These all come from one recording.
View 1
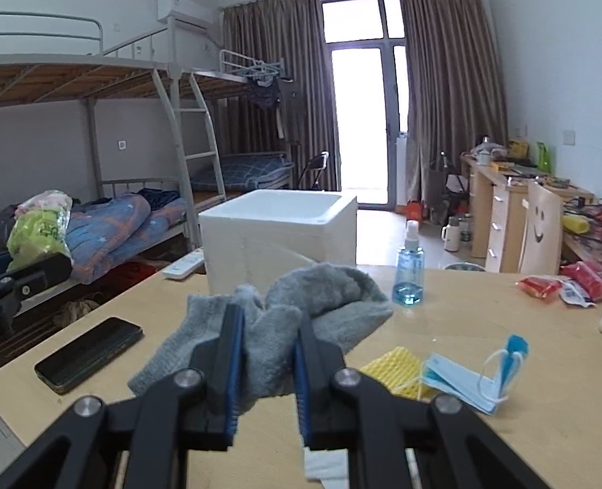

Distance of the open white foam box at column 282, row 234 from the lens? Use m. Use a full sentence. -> Looking through the camera, the open white foam box at column 282, row 234 is about 0.38 metres away.
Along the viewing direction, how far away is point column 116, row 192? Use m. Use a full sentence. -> The depth of point column 116, row 192 is 2.41 metres.
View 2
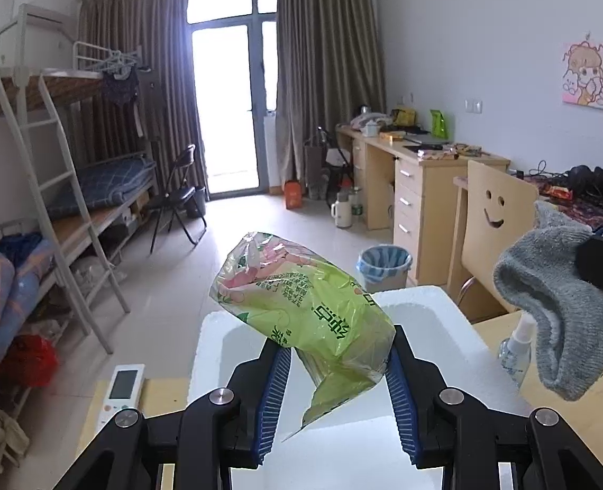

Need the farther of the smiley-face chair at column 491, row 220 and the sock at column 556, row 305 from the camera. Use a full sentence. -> Of the pair the smiley-face chair at column 491, row 220 and the sock at column 556, row 305, the one farther out is the smiley-face chair.
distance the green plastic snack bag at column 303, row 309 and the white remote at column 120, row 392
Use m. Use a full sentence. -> The white remote at column 120, row 392 lies at a distance from the green plastic snack bag at column 303, row 309 of about 0.35 metres.
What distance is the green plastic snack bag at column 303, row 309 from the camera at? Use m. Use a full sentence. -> In camera coordinates, the green plastic snack bag at column 303, row 309 has a depth of 0.10 metres.
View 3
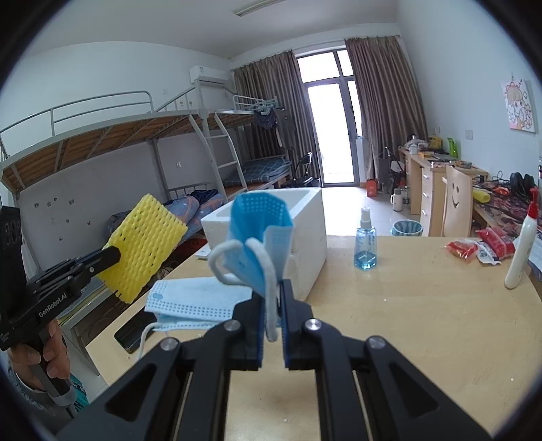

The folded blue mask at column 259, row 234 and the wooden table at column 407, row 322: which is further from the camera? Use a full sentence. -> Of the folded blue mask at column 259, row 234 and the wooden table at column 407, row 322, the one sitting further away is the wooden table.
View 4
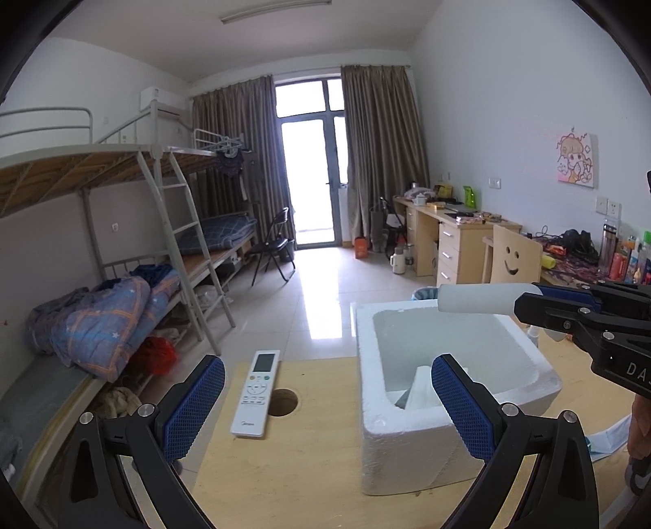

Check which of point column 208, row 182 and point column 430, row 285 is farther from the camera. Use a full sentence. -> Measured from the camera, the farther of point column 208, row 182 and point column 430, row 285 is point column 208, row 182.
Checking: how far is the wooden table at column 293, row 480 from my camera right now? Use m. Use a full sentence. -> The z-distance from the camera to the wooden table at column 293, row 480 is 0.23 metres.
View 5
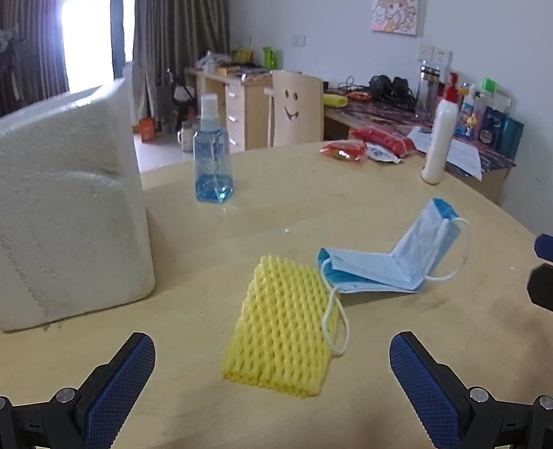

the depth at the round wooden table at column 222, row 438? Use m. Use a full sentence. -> In this image, the depth of the round wooden table at column 222, row 438 is roughly 0.13 metres.
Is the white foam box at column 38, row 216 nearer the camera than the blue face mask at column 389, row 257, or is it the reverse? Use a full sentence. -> Between the white foam box at column 38, row 216 and the blue face mask at column 389, row 257, the one that comes first in depth is the white foam box.
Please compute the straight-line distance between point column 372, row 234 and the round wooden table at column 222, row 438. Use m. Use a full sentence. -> The vector from point column 372, row 234 to the round wooden table at column 222, row 438 has a length of 0.25 metres.
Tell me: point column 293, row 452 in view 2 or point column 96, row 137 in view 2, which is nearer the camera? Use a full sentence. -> Weighing point column 293, row 452 in view 2 against point column 96, row 137 in view 2 for camera distance, the nearer is point column 293, row 452 in view 2.
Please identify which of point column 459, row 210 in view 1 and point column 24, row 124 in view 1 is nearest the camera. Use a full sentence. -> Looking at point column 459, row 210 in view 1 and point column 24, row 124 in view 1, the camera sits closer to point column 24, row 124 in view 1.
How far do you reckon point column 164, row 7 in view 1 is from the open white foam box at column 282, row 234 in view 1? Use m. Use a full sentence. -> A string stretched from point column 164, row 7 in view 1 to the open white foam box at column 282, row 234 in view 1 would measure 3.52 metres.
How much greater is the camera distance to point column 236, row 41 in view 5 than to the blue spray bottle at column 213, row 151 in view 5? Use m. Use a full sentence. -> Relative to the camera, point column 236, row 41 in view 5 is deeper than the blue spray bottle at column 213, row 151 in view 5 by 2.41 metres.
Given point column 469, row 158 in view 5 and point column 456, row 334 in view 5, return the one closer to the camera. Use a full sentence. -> In the depth comparison of point column 469, row 158 in view 5 and point column 456, row 334 in view 5, the closer one is point column 456, row 334 in view 5.
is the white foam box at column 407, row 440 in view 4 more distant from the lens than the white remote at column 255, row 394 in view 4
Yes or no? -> no
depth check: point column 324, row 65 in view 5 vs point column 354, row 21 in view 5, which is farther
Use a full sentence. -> Of point column 324, row 65 in view 5 and point column 354, row 21 in view 5, the camera is farther from point column 324, row 65 in view 5.
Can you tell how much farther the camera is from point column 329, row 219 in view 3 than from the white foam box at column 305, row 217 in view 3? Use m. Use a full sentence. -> The depth of point column 329, row 219 in view 3 exceeds that of the white foam box at column 305, row 217 in view 3 by 2.14 metres.
